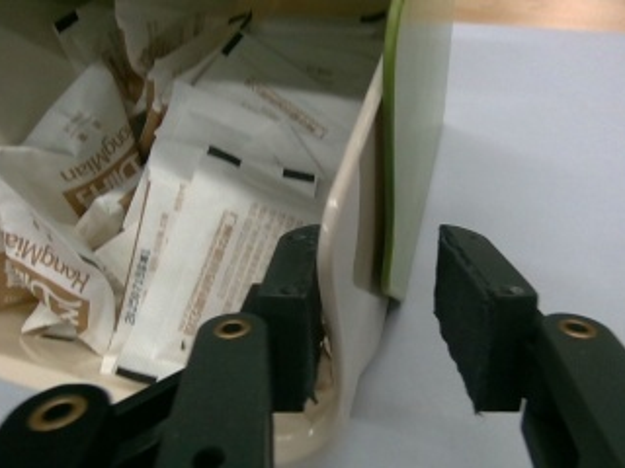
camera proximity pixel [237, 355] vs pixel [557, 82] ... Pixel [237, 355]
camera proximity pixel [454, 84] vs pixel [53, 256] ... Pixel [53, 256]
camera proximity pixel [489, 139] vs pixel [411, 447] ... Pixel [411, 447]
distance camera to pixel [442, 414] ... 151 mm
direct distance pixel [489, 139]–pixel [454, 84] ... 53 mm
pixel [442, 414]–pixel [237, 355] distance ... 116 mm
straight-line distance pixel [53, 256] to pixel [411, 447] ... 134 mm
